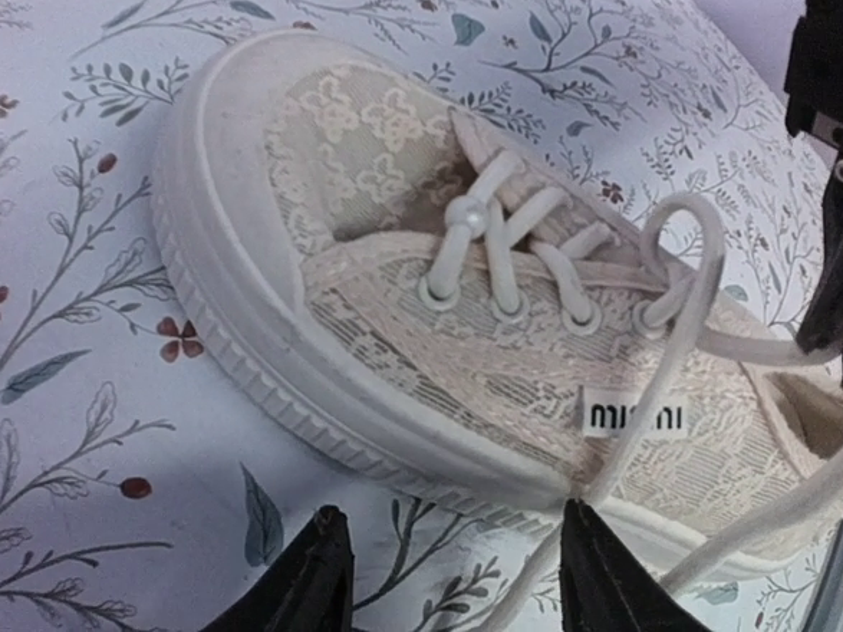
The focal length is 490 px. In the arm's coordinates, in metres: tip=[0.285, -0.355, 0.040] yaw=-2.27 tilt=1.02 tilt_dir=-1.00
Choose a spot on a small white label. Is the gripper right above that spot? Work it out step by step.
Small white label: pixel (608, 410)
Where the gripper would land: (402, 527)
Gap right in the image ~ 0.023 m
Gap up in the image ~ 0.022 m
Image right, in the arm's axes = (cos(yaw), sin(yaw)) = (cos(-2.27), sin(-2.27)) = (-0.644, -0.765)
Image up, in the arm's axes = (-sin(yaw), cos(yaw)) = (0.765, -0.644)
Move = gap right * image right + gap up * image up = 0.023 * (-0.644, -0.765) + 0.022 * (0.765, -0.644) = (0.002, -0.032) m
New position = tip + move = (0.285, -0.355) + (0.002, -0.032) = (0.287, -0.387) m
Length of the move = sqrt(0.002**2 + (-0.032)**2) = 0.032 m
Lined up (within 0.02 m)? 0.032 >= 0.02, so no
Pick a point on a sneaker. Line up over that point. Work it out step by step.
Sneaker: pixel (470, 372)
Where the gripper would land: (402, 527)
Gap right in the image ~ -0.004 m
Gap up in the image ~ 0.031 m
Image right, in the arm's axes = (cos(yaw), sin(yaw)) = (cos(-2.27), sin(-2.27)) = (-0.644, -0.765)
Image up, in the arm's axes = (-sin(yaw), cos(yaw)) = (0.765, -0.644)
Move = gap right * image right + gap up * image up = -0.004 * (-0.644, -0.765) + 0.031 * (0.765, -0.644) = (0.026, -0.017) m
New position = tip + move = (0.285, -0.355) + (0.026, -0.017) = (0.311, -0.372) m
Length of the move = sqrt(0.026**2 + (-0.017)**2) = 0.031 m
Lined up to begin with (within 0.02 m)? 0.031 >= 0.02, so no
